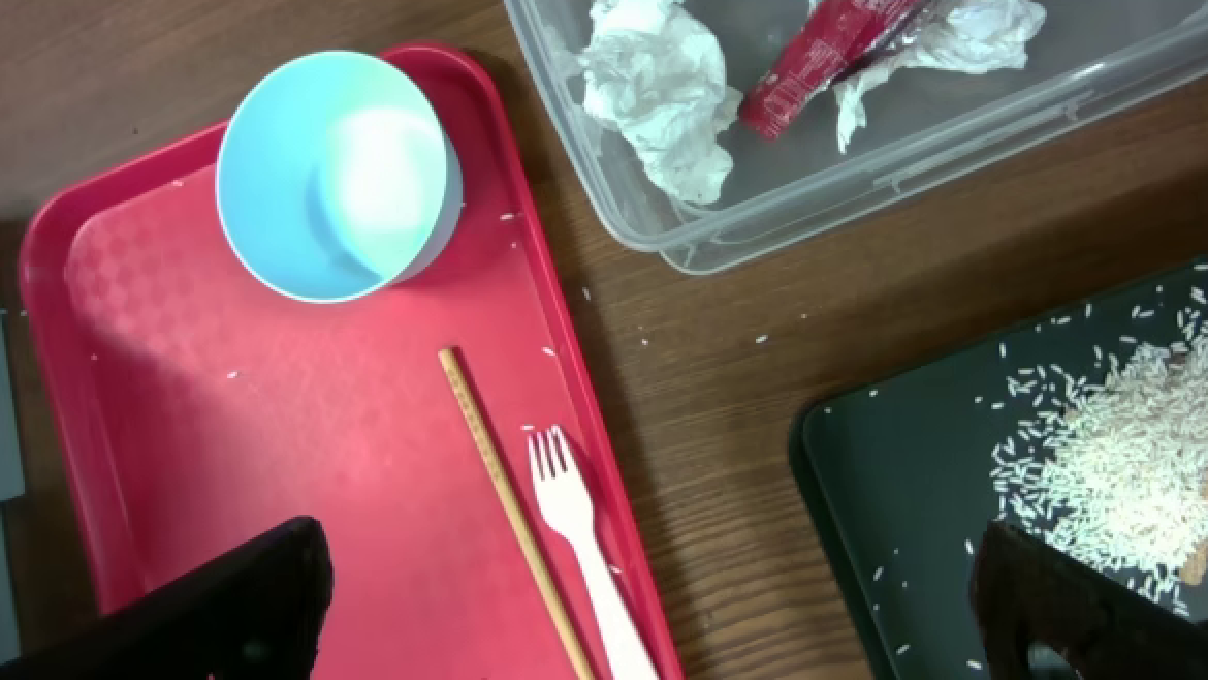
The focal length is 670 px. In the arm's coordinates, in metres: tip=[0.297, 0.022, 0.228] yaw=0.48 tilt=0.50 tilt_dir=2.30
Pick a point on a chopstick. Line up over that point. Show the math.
Chopstick: pixel (513, 507)
Spot straight below the gripper: (714, 402)
Gap right in the image: about -0.101 m
Gap up in the image: about -0.055 m
Image right, in the arm's axes = (cos(yaw), sin(yaw)) = (cos(0.48), sin(0.48)) = (0.887, 0.462)
Image up, in the arm's axes = (-sin(yaw), cos(yaw)) = (-0.462, 0.887)
Move = gap right * image right + gap up * image up = -0.101 * (0.887, 0.462) + (-0.055) * (-0.462, 0.887) = (-0.064, -0.095) m
Target = tip + move = (0.297, 0.022) + (-0.064, -0.095) = (0.233, -0.073) m
Distance to move = sqrt((-0.064)^2 + (-0.095)^2) = 0.115 m
Lined up already (within 0.02 m)? 0.115 >= 0.02, so no
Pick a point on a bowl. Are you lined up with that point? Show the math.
Bowl: pixel (337, 164)
Spot straight below the gripper: (714, 402)
Gap right in the image: about -0.202 m
Gap up in the image: about 0.123 m
Image right, in the arm's axes = (cos(yaw), sin(yaw)) = (cos(0.48), sin(0.48)) = (0.887, 0.462)
Image up, in the arm's axes = (-sin(yaw), cos(yaw)) = (-0.462, 0.887)
Move = gap right * image right + gap up * image up = -0.202 * (0.887, 0.462) + 0.123 * (-0.462, 0.887) = (-0.236, 0.016) m
Target = tip + move = (0.297, 0.022) + (-0.236, 0.016) = (0.061, 0.038) m
Distance to move = sqrt((-0.236)^2 + 0.016^2) = 0.237 m
Lined up (within 0.02 m)? 0.237 >= 0.02, so no
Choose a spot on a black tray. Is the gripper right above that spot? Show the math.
Black tray: pixel (893, 464)
Spot straight below the gripper: (714, 402)
Gap right in the image: about 0.084 m
Gap up in the image: about -0.027 m
Image right, in the arm's axes = (cos(yaw), sin(yaw)) = (cos(0.48), sin(0.48)) = (0.887, 0.462)
Image up, in the arm's axes = (-sin(yaw), cos(yaw)) = (-0.462, 0.887)
Move = gap right * image right + gap up * image up = 0.084 * (0.887, 0.462) + (-0.027) * (-0.462, 0.887) = (0.087, 0.015) m
Target = tip + move = (0.297, 0.022) + (0.087, 0.015) = (0.384, 0.037) m
Distance to move = sqrt(0.087^2 + 0.015^2) = 0.088 m
Lined up (within 0.02 m)? 0.088 >= 0.02, so no
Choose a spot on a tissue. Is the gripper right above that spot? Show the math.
Tissue: pixel (659, 98)
Spot straight below the gripper: (714, 402)
Gap right in the image: about -0.023 m
Gap up in the image: about 0.136 m
Image right, in the arm's axes = (cos(yaw), sin(yaw)) = (cos(0.48), sin(0.48)) = (0.887, 0.462)
Image up, in the arm's axes = (-sin(yaw), cos(yaw)) = (-0.462, 0.887)
Move = gap right * image right + gap up * image up = -0.023 * (0.887, 0.462) + 0.136 * (-0.462, 0.887) = (-0.083, 0.110) m
Target = tip + move = (0.297, 0.022) + (-0.083, 0.110) = (0.214, 0.132) m
Distance to move = sqrt((-0.083)^2 + 0.110^2) = 0.138 m
Lined up (within 0.02 m)? 0.138 >= 0.02, so no
